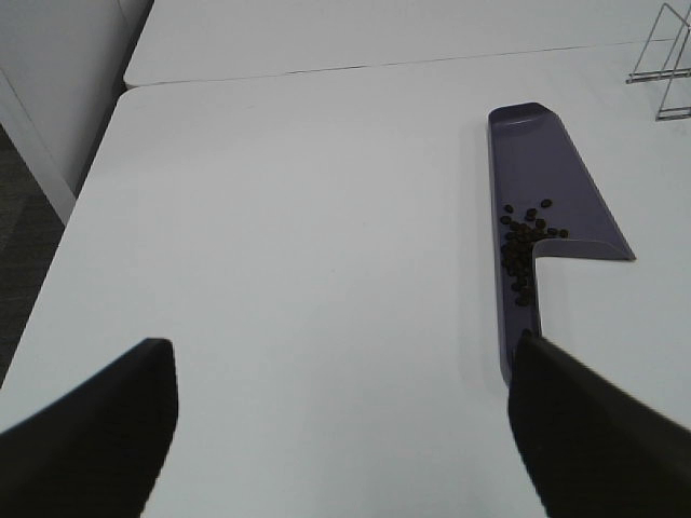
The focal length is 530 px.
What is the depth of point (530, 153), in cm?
57.5
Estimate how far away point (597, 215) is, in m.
0.51
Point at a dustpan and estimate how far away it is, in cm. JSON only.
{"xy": [540, 183], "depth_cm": 54.3}
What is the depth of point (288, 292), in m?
0.47
